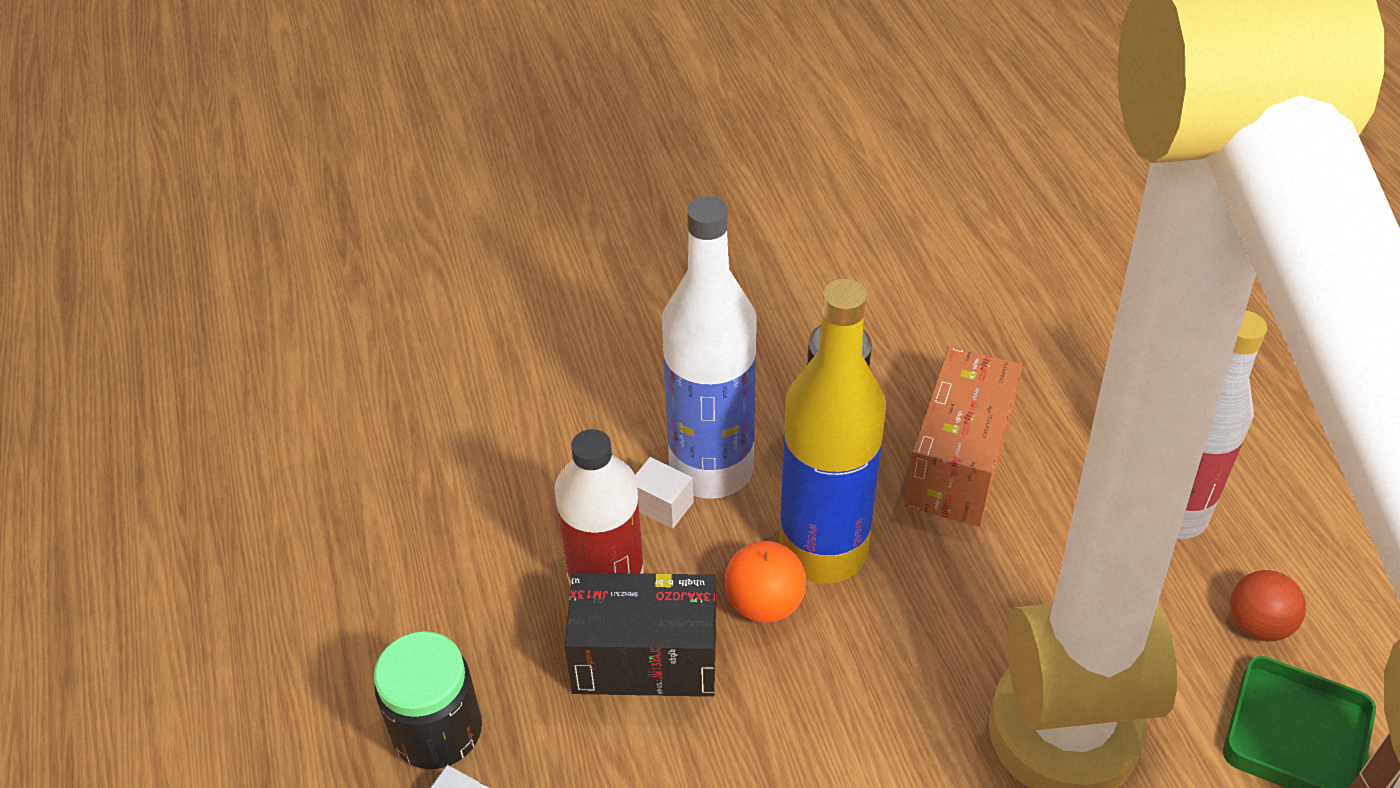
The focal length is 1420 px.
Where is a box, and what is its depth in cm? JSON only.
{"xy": [642, 634], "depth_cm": 107.2}
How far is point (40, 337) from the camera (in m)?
1.39
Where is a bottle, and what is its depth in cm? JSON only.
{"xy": [832, 445], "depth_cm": 105.2}
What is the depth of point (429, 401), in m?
1.33
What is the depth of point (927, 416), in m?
1.21
